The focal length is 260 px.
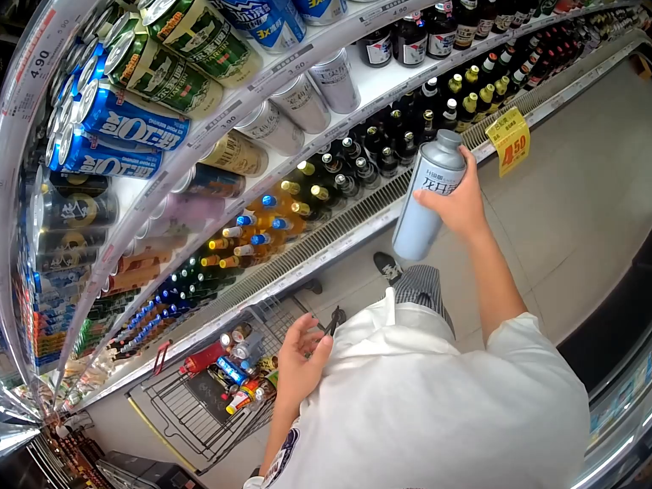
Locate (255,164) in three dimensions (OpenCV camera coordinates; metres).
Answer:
(-0.161, -0.181, 0.557)

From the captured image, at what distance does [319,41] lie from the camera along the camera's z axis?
0.860 feet

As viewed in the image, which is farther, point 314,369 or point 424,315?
point 424,315

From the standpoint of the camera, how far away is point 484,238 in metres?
0.334

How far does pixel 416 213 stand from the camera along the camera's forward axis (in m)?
0.420

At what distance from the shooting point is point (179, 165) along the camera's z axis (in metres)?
0.337

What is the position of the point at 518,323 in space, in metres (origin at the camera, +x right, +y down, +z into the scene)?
(0.276, 0.115, 0.288)

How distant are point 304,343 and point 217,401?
2.798 ft

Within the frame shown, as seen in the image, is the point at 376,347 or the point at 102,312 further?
the point at 102,312

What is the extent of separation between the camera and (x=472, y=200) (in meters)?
0.338

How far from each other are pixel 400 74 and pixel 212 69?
464 millimetres

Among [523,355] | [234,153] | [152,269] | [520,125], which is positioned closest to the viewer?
[523,355]

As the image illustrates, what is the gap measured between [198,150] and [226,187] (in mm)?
214

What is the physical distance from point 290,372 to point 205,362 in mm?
869

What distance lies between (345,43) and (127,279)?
0.774 meters

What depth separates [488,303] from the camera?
34.2 centimetres

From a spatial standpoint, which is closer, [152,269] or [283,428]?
[283,428]

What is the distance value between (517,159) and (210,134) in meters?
1.145

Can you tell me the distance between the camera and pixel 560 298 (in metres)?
1.089

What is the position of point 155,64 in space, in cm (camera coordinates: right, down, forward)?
(-17.6, -18.3, 17.4)

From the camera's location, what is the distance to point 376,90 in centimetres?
52.8

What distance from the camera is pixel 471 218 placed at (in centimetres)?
33.9

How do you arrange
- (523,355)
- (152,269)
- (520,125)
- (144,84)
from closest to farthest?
(144,84), (523,355), (152,269), (520,125)
